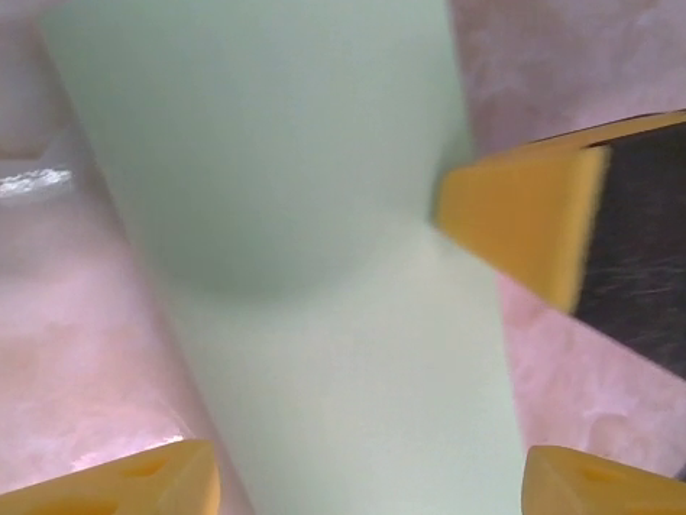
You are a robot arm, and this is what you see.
Query: How far away does the spot at pixel (18, 444) sit from the point where this was shot?
[A] 7.5 cm
[B] 13.4 cm
Result: B
Query: How much further from the camera does the spot at pixel (190, 371) appear to be than the spot at pixel (129, 459)?
[A] 14.1 cm
[B] 9.8 cm
[C] 4.8 cm
[D] 6.9 cm
Result: D
Query: When you look at this photo, can you tell me which of the two, the spot at pixel (583, 336) or the spot at pixel (3, 353), is positioned farther away from the camera that took it?
[A] the spot at pixel (583, 336)
[B] the spot at pixel (3, 353)
Result: A
Query: Need the closer of the spot at pixel (579, 112) and the spot at pixel (395, 145) to the camera.
[A] the spot at pixel (395, 145)
[B] the spot at pixel (579, 112)
Result: A
Query: How far does the spot at pixel (129, 459) sit from the spot at pixel (3, 353)?
[A] 29.0 cm
[B] 6.5 cm
[C] 13.8 cm
[D] 60.9 cm
Result: B
Query: Measure how far the spot at pixel (190, 371) and the spot at pixel (579, 112) are from each other.
[A] 36.9 cm
[B] 19.5 cm
Result: B
